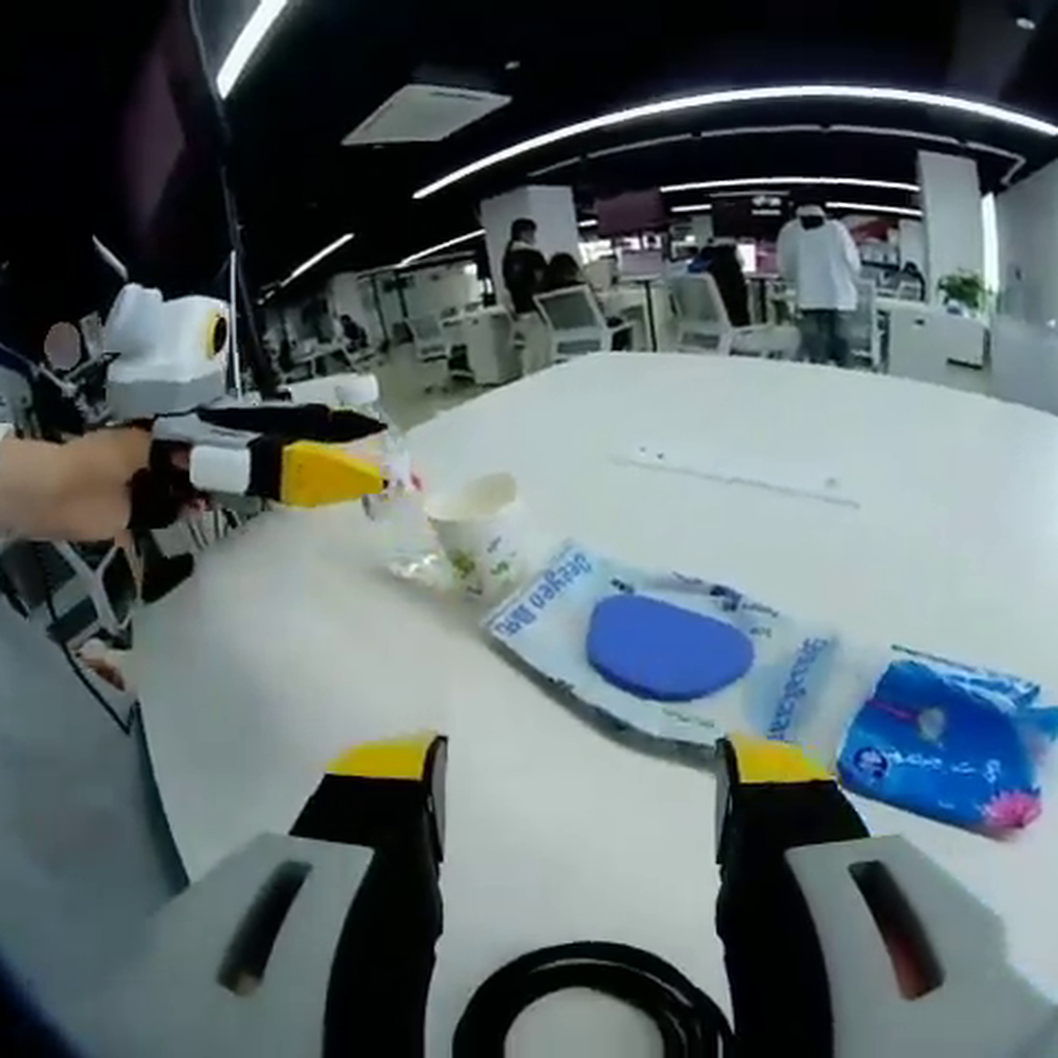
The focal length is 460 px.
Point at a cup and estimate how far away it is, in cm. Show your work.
Location: (479, 519)
Edge pixels: (447, 554), (531, 522)
Span in pixels = sqrt((531 - 447)**2 + (554 - 522)**2) = 90 px
Physical span ~ 6.5 cm
Distance = focal length * physical span / span in pixels = 460 * 6.5 / 90 = 33.2 cm
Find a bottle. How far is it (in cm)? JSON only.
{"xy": [419, 541], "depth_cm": 45.0}
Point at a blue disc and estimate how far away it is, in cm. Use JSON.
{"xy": [660, 651], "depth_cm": 26.8}
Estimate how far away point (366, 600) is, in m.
0.376
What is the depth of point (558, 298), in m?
2.782
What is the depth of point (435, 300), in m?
5.221
